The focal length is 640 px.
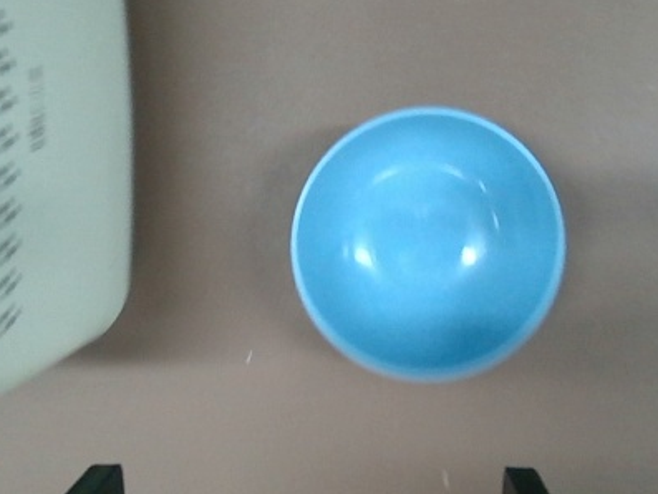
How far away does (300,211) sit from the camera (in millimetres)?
324

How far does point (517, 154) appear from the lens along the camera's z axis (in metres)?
0.31

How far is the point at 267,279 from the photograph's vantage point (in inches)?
14.95

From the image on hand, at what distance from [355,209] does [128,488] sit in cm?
22.5

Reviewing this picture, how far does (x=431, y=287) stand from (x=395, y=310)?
0.02 meters

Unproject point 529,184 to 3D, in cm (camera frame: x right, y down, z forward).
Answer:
(10.1, -3.1, 32.0)

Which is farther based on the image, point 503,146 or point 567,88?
point 567,88

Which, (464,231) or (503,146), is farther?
(464,231)

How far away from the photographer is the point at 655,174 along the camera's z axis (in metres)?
0.36

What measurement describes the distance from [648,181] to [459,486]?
211 millimetres

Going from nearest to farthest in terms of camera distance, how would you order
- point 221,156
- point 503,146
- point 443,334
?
point 503,146, point 443,334, point 221,156

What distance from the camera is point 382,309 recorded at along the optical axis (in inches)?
14.10

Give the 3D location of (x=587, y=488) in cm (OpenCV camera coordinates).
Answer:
(15.7, 14.6, 37.8)

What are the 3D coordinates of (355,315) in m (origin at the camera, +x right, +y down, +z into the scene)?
(0.015, 0.037, 0.349)

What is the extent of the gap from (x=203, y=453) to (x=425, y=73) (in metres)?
0.26

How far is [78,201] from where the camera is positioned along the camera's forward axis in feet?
0.95

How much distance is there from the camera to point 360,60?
0.36 metres

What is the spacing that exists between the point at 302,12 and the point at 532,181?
0.518 feet

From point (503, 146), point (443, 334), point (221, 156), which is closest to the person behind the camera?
point (503, 146)

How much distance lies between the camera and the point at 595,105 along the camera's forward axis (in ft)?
1.16

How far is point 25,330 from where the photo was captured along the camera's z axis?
0.25 metres

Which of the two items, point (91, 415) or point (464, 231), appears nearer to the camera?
point (464, 231)

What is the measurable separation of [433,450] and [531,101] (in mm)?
212
